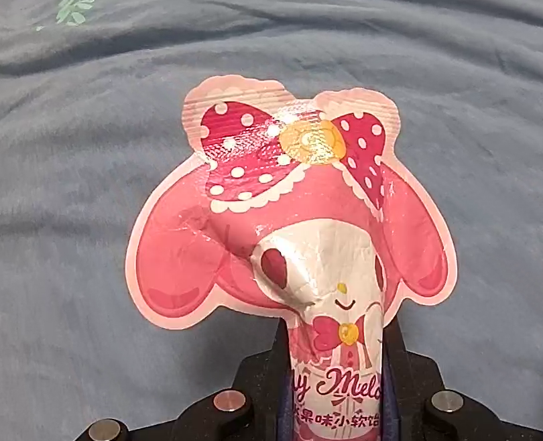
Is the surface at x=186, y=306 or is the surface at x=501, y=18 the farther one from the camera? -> surface at x=501, y=18
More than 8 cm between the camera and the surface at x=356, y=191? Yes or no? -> yes
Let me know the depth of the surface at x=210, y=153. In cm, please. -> 10.5
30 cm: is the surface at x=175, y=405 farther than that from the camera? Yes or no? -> no
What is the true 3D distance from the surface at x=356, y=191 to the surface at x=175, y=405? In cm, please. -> 12.6
